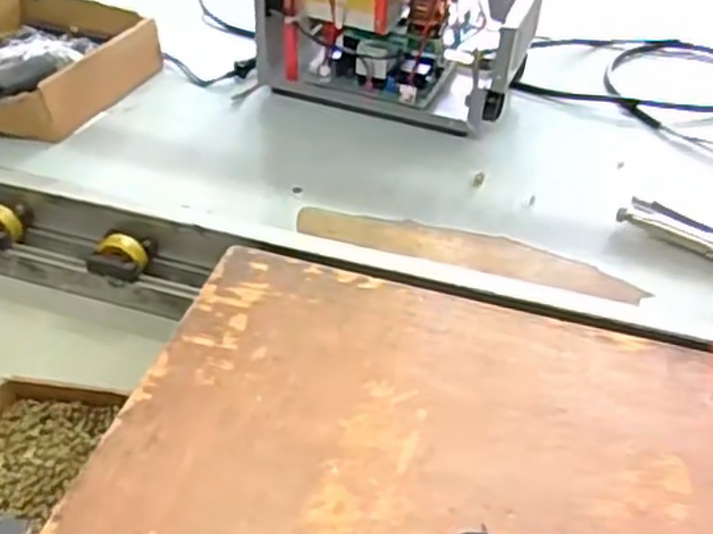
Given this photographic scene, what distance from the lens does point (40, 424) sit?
67.2cm

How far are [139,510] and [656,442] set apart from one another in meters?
0.38

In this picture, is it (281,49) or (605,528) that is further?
(281,49)

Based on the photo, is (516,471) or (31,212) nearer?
(516,471)

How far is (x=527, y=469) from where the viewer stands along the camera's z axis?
600mm

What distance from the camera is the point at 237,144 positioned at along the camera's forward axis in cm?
96.8

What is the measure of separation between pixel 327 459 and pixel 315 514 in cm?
4.6

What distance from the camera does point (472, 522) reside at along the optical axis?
1.855 ft

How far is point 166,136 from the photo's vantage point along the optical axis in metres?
0.95

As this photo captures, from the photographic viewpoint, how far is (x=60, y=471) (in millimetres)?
646

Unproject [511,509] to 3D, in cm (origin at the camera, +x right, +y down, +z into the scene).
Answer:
(10.5, 16.7, 57.3)

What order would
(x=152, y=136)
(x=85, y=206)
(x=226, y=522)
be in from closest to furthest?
1. (x=226, y=522)
2. (x=85, y=206)
3. (x=152, y=136)

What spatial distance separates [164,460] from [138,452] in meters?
0.02

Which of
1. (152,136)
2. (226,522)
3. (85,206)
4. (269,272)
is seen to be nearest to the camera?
(226,522)

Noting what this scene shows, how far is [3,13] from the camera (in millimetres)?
1045

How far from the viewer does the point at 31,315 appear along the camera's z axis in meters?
0.81

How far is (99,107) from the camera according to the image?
0.94 meters

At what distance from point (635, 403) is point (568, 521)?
132 millimetres

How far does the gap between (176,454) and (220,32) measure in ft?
2.37

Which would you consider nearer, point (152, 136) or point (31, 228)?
point (31, 228)

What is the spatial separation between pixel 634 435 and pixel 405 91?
18.37 inches

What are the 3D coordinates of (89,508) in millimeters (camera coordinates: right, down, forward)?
(-186, 167, 562)

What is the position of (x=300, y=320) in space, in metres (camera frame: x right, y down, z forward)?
(-0.049, 0.046, 0.705)
